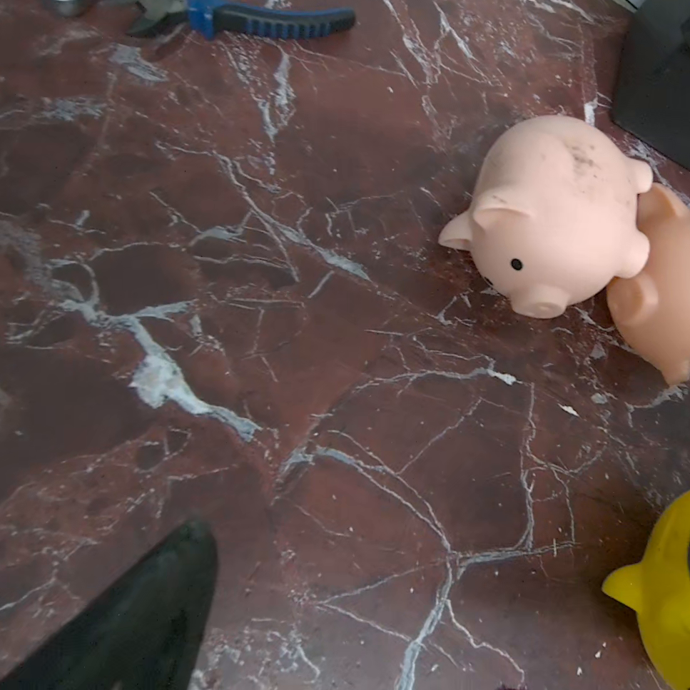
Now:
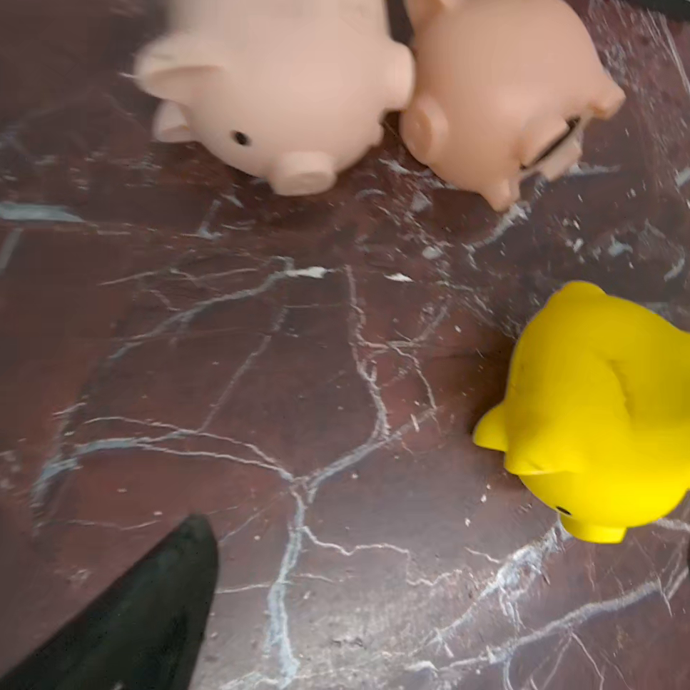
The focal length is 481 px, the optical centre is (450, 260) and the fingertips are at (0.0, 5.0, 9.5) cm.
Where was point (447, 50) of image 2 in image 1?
[669, 245]
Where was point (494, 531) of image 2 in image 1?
out of view
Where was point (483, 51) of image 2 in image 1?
out of view
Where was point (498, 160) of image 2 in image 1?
out of view
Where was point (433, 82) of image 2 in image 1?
[652, 266]
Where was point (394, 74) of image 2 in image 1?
[634, 254]
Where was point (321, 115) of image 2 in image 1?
[577, 266]
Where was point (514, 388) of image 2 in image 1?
[661, 553]
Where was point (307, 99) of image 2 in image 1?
[573, 253]
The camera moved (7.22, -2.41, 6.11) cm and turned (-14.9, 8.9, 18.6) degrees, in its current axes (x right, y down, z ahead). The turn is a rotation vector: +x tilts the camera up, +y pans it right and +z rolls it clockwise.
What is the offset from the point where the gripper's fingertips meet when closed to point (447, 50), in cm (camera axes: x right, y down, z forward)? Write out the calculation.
In image 1: (669, 245)
Lens distortion: small
Corrected for the turn = (669, 245) rotated by (14.9, -8.9, -18.6) degrees = (559, 63)
Disparity in x = 559 - 447 = 112 px
Pixels from centre = 559 - 450 = 109 px
Depth = (focal length * move right - pixels from centre * move ahead) / disparity = (481 * 7.22 - 109 * 6.11) / 112 = (3472.82 - 665.99) / 112 = 2806.83 / 112 = 25.1 cm
Right of the camera: about -0.2 cm
Down from the camera: about -10.3 cm
Offset = (right, down, depth) - fingertips = (-0.2, -10.3, 25.1) - (0.0, 5.0, 9.5) = (-0.2, -15.3, 15.6) cm
If I closed now, would that point be between the fingertips? no
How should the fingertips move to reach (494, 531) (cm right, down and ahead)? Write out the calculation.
In image 1: out of view, so can't triangulate
Estimated depth: about 28.1 cm
Right of the camera: about 2.6 cm
Down from the camera: about 14.9 cm
Offset = (right, down, depth) - fingertips = (2.6, 14.9, 28.1) - (0.0, 5.0, 9.5) = (2.6, 9.9, 18.6) cm
If I closed now, would that point be between the fingertips? no
